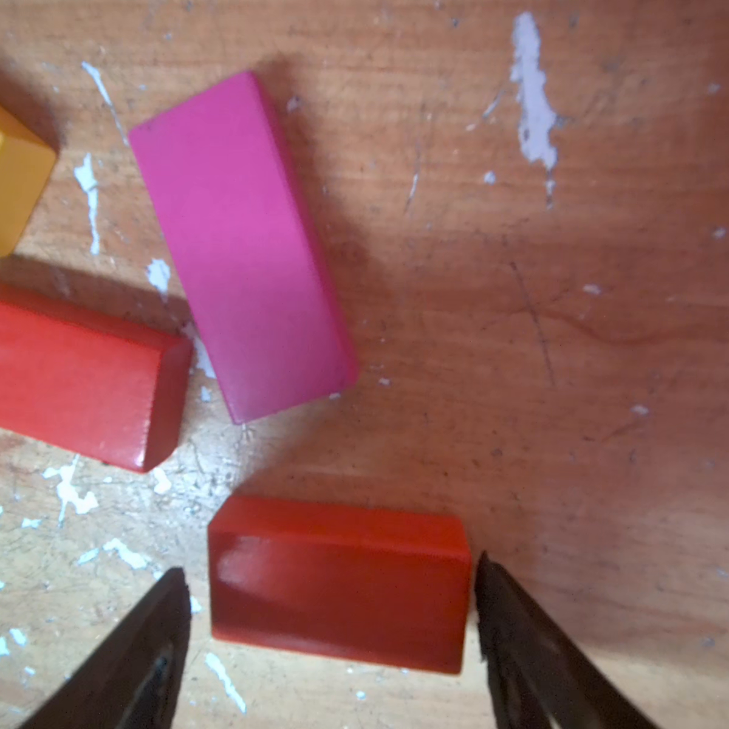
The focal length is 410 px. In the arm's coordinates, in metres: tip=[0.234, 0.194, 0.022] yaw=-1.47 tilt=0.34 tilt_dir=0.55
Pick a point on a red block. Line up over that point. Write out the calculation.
Red block: pixel (331, 581)
Spot straight below the gripper: (336, 589)
Offset right in the picture ≈ -0.001 m
Offset up in the picture ≈ 0.006 m
Picture right, in the arm's axes = (cos(yaw), sin(yaw)) = (cos(-1.47), sin(-1.47)) = (0.101, -0.995)
Picture up, in the arm's axes = (-sin(yaw), cos(yaw)) = (0.995, 0.101)
Move = offset right × picture right + offset up × picture up = -0.001 × (0.101, -0.995) + 0.006 × (0.995, 0.101) = (0.006, 0.002) m
New position = tip + move = (0.234, 0.194) + (0.006, 0.002) = (0.240, 0.196) m
Distance to move = √(0.006² + 0.002²) = 0.006 m
Lined up before the move (within 0.02 m)? 0.006 < 0.02, so yes
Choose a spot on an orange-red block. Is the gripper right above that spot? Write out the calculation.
Orange-red block: pixel (72, 375)
Spot straight below the gripper: (336, 589)
Offset right in the picture ≈ -0.059 m
Offset up in the picture ≈ 0.047 m
Picture right, in the arm's axes = (cos(yaw), sin(yaw)) = (cos(-1.47), sin(-1.47)) = (0.101, -0.995)
Picture up, in the arm's axes = (-sin(yaw), cos(yaw)) = (0.995, 0.101)
Move = offset right × picture right + offset up × picture up = -0.059 × (0.101, -0.995) + 0.047 × (0.995, 0.101) = (0.041, 0.063) m
New position = tip + move = (0.234, 0.194) + (0.041, 0.063) = (0.275, 0.257) m
Distance to move = √(0.041² + 0.063²) = 0.075 m
Lined up (within 0.02 m)? 0.075 ≥ 0.02, so no
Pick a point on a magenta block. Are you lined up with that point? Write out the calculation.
Magenta block: pixel (209, 150)
Spot straight below the gripper: (336, 589)
Offset right in the picture ≈ -0.025 m
Offset up in the picture ≈ 0.090 m
Picture right, in the arm's axes = (cos(yaw), sin(yaw)) = (cos(-1.47), sin(-1.47)) = (0.101, -0.995)
Picture up, in the arm's axes = (-sin(yaw), cos(yaw)) = (0.995, 0.101)
Move = offset right × picture right + offset up × picture up = -0.025 × (0.101, -0.995) + 0.090 × (0.995, 0.101) = (0.087, 0.034) m
New position = tip + move = (0.234, 0.194) + (0.087, 0.034) = (0.321, 0.228) m
Distance to move = √(0.087² + 0.034²) = 0.093 m
Lined up (within 0.02 m)? 0.093 ≥ 0.02, so no
